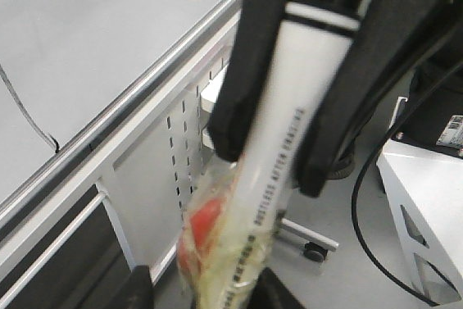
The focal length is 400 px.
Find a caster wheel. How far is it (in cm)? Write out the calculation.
Pixel: (315, 252)
Opposite edges: (304, 248), (325, 258)
Span in the image = √((325 - 304)² + (258 - 248)²) = 23 px
True span ≈ 6.8 cm
Distance from the camera = focal length × true span / span in the image = 400 × 6.8 / 23 = 118.3 cm
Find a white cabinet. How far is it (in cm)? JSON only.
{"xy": [422, 213], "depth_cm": 46.2}
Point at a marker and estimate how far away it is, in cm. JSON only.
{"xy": [291, 123], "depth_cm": 8.8}
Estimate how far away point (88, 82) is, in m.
0.400
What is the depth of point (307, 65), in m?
0.084
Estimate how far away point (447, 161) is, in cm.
50.4
